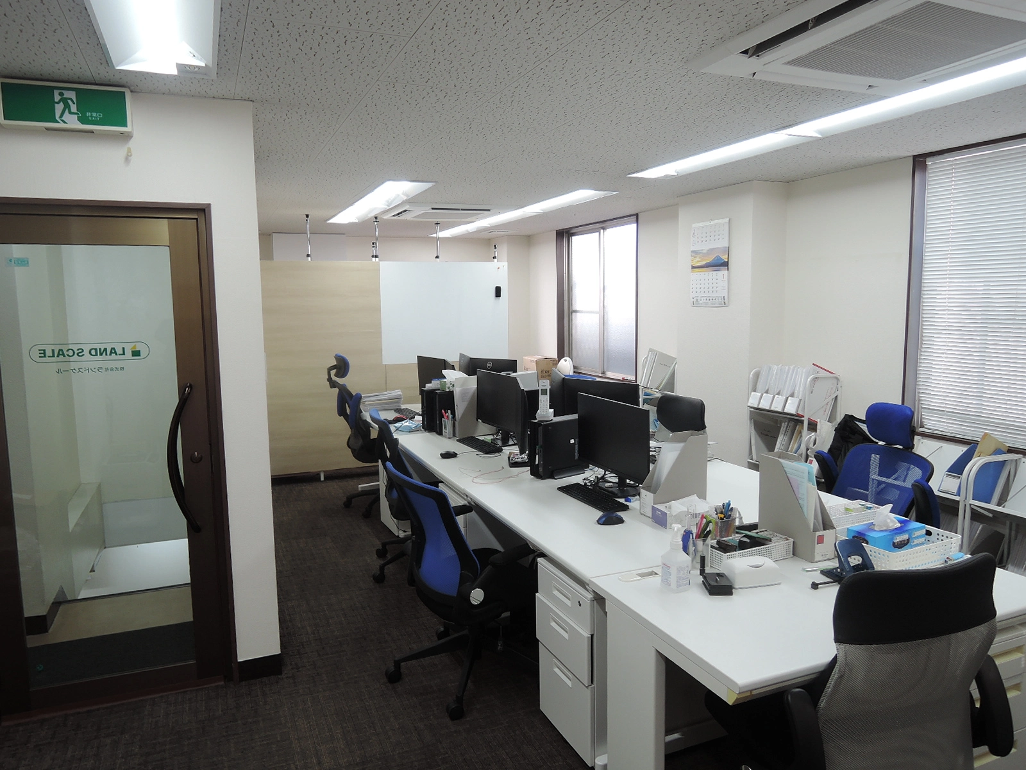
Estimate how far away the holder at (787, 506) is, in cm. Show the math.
Edge pixels: (795, 463), (795, 555)
Actual size ~ 31.8 cm
Size in the image = 555 - 463 = 92 px
Focal length ~ 710 px
Distance from the camera = focal length * actual size / size in the image = 710 * 31.8 / 92 = 245.4 cm
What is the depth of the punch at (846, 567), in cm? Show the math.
Edge pixels: (810, 585), (870, 559)
Actual size ~ 20.2 cm
Size in the image = sqrt((870 - 810)**2 + (585 - 559)**2) = 65 px
Distance from the camera = focal length * actual size / size in the image = 710 * 20.2 / 65 = 220.6 cm
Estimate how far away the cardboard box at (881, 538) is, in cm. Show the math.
Edge pixels: (846, 537), (926, 527)
Actual size ~ 26.5 cm
Size in the image = sqrt((926 - 846)**2 + (537 - 527)**2) = 81 px
Distance from the camera = focal length * actual size / size in the image = 710 * 26.5 / 81 = 232.3 cm
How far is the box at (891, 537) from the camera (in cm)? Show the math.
Edge pixels: (846, 537), (925, 525)
Actual size ~ 26.4 cm
Size in the image = sqrt((925 - 846)**2 + (537 - 525)**2) = 80 px
Distance from the camera = focal length * actual size / size in the image = 710 * 26.4 / 80 = 234.3 cm
